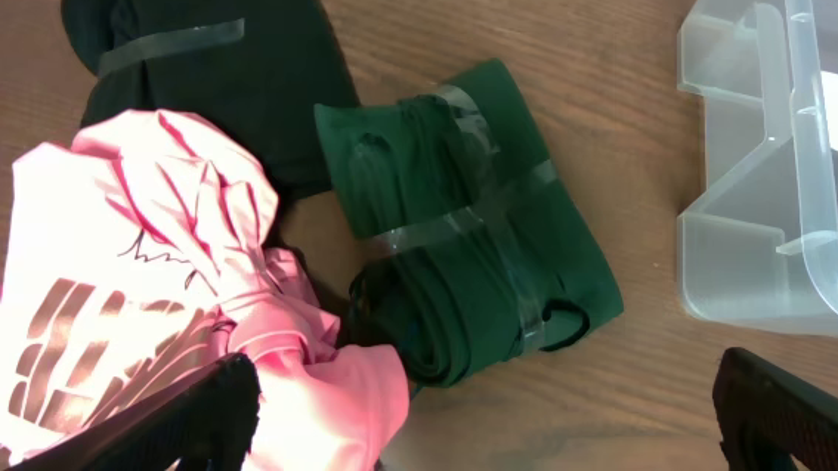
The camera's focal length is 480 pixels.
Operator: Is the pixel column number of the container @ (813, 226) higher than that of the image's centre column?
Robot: Yes
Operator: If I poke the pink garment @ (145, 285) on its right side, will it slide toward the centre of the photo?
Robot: No
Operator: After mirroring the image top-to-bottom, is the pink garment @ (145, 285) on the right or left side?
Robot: Left
